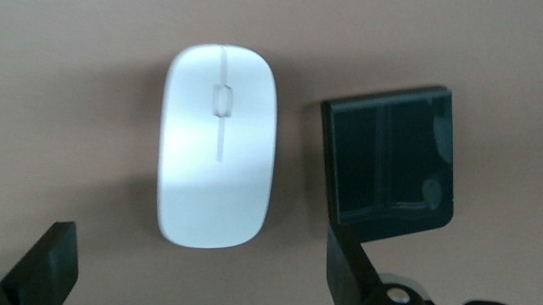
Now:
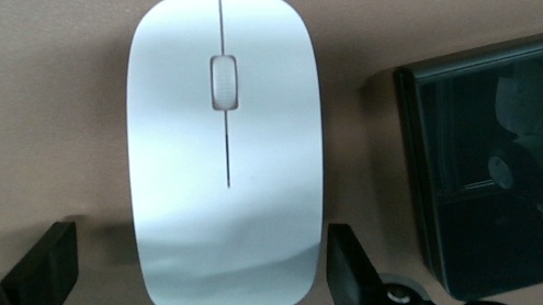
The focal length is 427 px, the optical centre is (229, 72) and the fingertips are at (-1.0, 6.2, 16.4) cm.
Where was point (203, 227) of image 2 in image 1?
[202, 184]
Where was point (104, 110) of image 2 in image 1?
[141, 110]
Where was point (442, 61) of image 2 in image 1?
[349, 100]
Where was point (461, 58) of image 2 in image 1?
[360, 98]
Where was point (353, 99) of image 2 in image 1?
[295, 117]
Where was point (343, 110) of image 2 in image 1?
[288, 123]
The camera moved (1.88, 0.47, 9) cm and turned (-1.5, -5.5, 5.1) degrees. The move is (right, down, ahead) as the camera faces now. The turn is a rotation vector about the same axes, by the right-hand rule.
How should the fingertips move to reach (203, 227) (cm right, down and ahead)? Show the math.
Match in image 1: (202, 184)
Lens distortion: small
Without the rotation = (202, 184) rotated by (1.5, 5.5, -5.1) degrees = (253, 172)
Shift in y = 172 - 227 = -55 px
Pixels from centre = 172 - 72 = 100 px
Depth = (focal length × move down - pixels from centre × move ahead) / shift = (427 × 0.47 - 100 × 9) / (-55) = (200.69 - 900) / (-55) = -699.31 / (-55) = 12.7 cm
Right of the camera = (x - centre x) × depth / focal length = (203 - 229) × 12.7 / 427 = -0.8 cm
Down from the camera = (y - centre y) × depth / focal length = (227 - 72) × 12.7 / 427 = 4.6 cm
Offset = (right, down, depth) - fingertips = (-0.8, 4.6, 12.7) - (-1.0, 6.2, 16.4) = (0.2, -1.6, -3.7) cm
Would the fingertips close on that exact spot? no
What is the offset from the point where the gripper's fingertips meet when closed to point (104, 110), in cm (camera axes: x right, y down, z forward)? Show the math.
Match in image 1: (141, 110)
Lens distortion: small
Without the rotation = (141, 110) rotated by (1.5, 5.5, -5.1) degrees = (186, 104)
Shift in x = 186 - 104 = 82 px
Pixels from centre = 186 - 229 = -43 px
Depth = (focal length × move right - pixels from centre × move ahead) / shift = (427 × 1.88 - (-43) × 9) / 82 = (802.76 - (-387)) / 82 = 1189.76 / 82 = 14.5 cm
Right of the camera = (x - centre x) × depth / focal length = (104 - 229) × 14.5 / 427 = -4.2 cm
Down from the camera = (y - centre y) × depth / focal length = (110 - 72) × 14.5 / 427 = 1.3 cm
Offset = (right, down, depth) - fingertips = (-4.2, 1.3, 14.5) - (-1.0, 6.2, 16.4) = (-3.2, -4.9, -1.9) cm
Would the fingertips close on that exact spot? no
